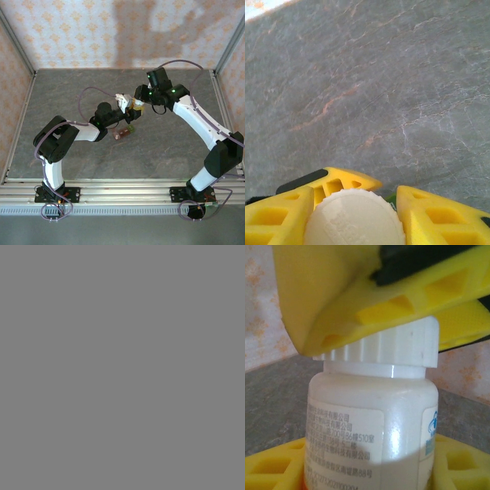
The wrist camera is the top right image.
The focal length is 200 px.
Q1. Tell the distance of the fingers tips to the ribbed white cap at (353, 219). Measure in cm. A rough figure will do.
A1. 2

